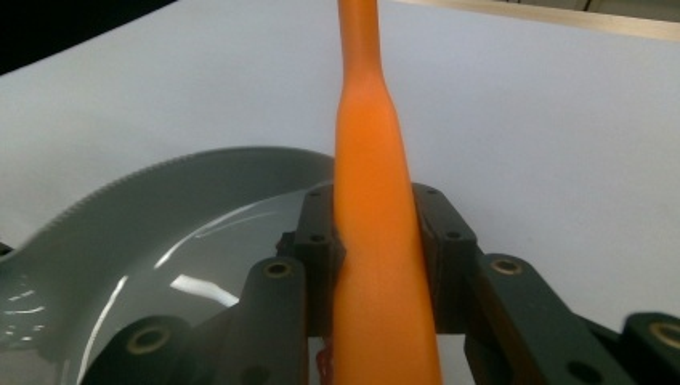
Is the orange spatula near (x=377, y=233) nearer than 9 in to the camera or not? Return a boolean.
True
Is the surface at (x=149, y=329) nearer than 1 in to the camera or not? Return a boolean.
False
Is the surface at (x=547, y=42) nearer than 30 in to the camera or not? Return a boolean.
True
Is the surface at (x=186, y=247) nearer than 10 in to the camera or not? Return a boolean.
True
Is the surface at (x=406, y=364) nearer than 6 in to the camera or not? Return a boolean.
True
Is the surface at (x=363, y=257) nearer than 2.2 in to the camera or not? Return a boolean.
False
